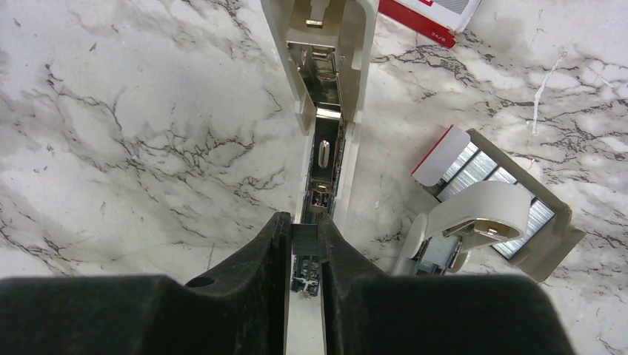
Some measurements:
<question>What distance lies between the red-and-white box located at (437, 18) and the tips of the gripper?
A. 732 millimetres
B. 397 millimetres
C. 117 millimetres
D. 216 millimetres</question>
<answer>C</answer>
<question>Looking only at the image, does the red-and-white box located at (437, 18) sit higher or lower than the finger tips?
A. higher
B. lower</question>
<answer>A</answer>
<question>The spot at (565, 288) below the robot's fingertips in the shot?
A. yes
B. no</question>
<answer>A</answer>
